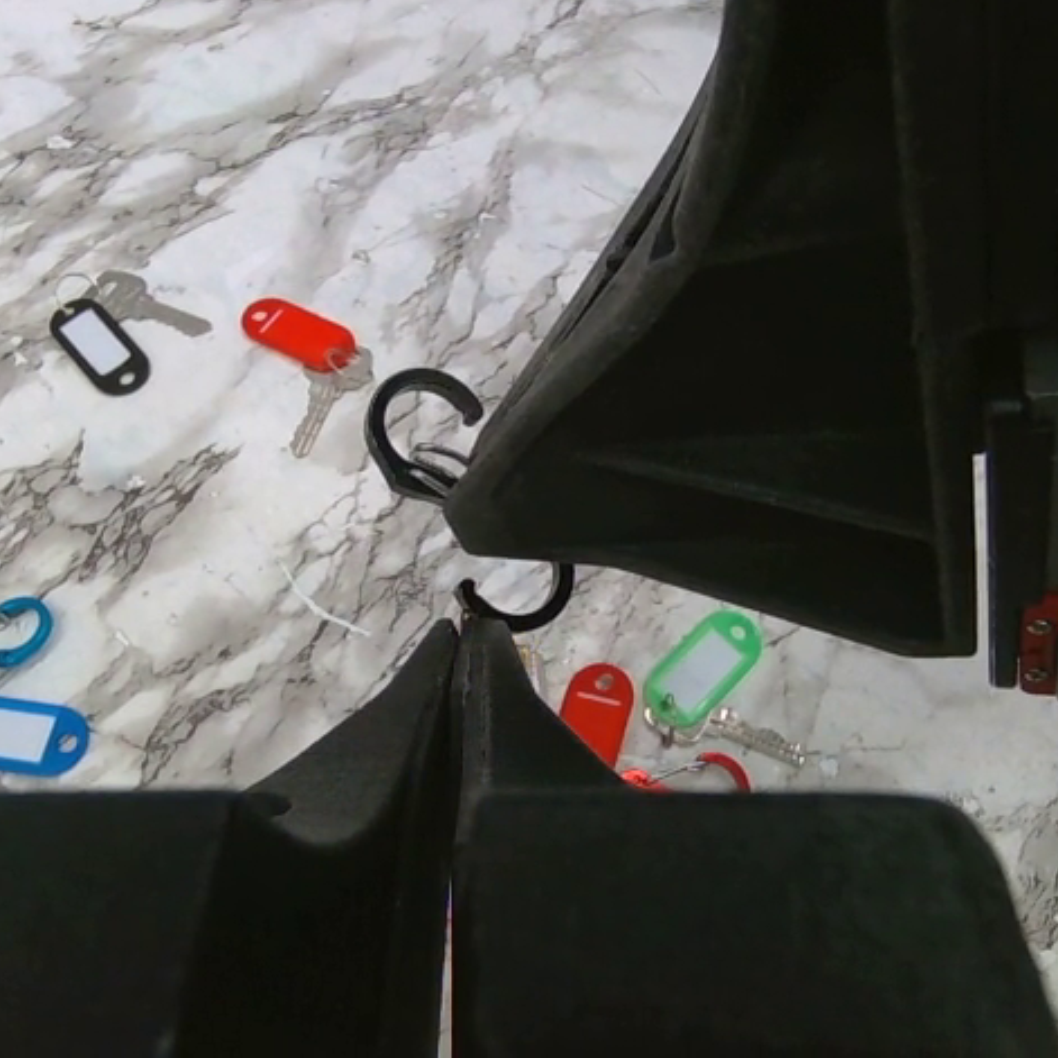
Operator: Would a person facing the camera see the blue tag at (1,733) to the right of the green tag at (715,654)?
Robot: Yes.
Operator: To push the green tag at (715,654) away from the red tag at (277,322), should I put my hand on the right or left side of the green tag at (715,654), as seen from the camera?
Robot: Left.
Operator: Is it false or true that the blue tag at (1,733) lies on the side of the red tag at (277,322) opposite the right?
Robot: True.
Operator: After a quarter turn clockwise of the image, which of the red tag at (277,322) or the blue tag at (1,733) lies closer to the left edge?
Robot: The blue tag.
